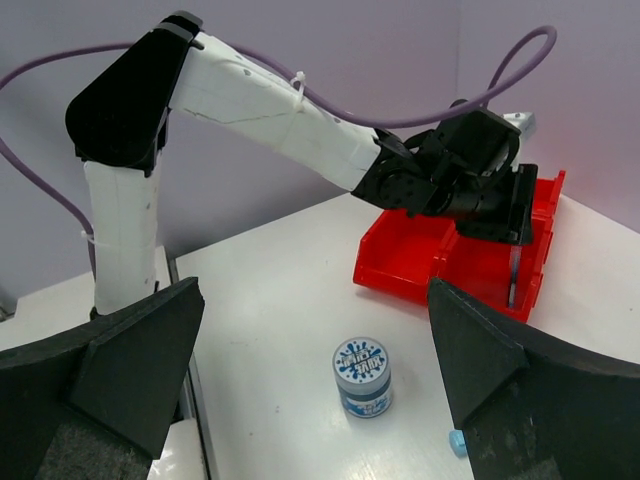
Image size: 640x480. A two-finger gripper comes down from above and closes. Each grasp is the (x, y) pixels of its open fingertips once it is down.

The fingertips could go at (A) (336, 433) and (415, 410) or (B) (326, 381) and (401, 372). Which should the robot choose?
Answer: B

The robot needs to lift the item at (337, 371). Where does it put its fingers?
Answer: [[327, 382], [399, 370]]

